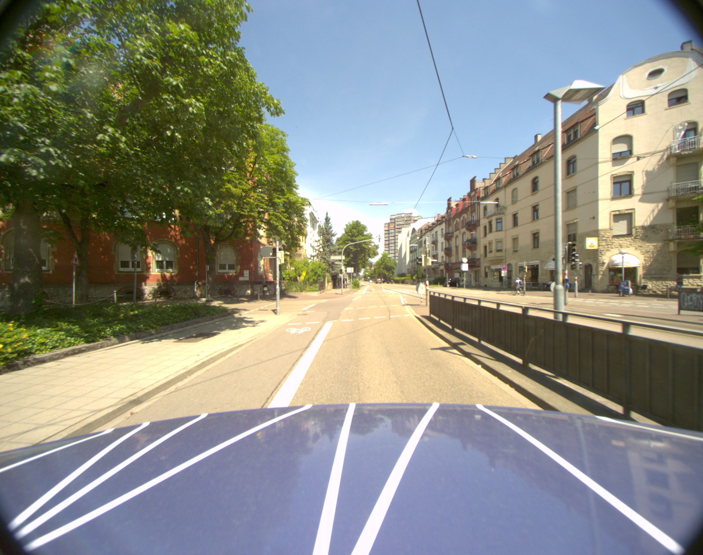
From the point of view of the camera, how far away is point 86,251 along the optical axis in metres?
14.5

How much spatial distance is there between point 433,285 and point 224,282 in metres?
49.2

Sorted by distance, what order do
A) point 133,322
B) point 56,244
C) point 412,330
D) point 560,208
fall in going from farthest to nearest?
point 560,208
point 412,330
point 133,322
point 56,244

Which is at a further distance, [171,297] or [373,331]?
[171,297]

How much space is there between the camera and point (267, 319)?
11142 mm

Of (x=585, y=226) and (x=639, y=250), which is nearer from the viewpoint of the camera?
(x=639, y=250)

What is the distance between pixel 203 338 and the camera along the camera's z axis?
24.5 feet

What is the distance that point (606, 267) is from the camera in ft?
73.5

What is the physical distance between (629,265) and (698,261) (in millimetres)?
4274

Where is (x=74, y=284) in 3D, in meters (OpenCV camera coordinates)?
(-18.23, 0.29, 16.16)

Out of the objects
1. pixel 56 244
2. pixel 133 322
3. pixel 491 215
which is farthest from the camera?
pixel 491 215

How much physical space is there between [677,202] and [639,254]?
4.45 m

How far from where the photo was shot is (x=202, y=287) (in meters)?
20.7

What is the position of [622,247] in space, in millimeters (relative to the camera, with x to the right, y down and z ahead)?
(23933, -2952, 21919)

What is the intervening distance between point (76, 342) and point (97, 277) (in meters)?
16.8

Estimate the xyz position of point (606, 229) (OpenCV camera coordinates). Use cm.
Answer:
(2301, -459, 2243)

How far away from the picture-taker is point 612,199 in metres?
22.2

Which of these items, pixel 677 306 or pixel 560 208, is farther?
pixel 560 208

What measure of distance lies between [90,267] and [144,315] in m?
14.8

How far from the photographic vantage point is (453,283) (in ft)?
157

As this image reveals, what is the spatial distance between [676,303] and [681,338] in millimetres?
3621

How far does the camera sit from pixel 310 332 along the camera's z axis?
8.43 metres

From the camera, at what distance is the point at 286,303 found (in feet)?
59.9
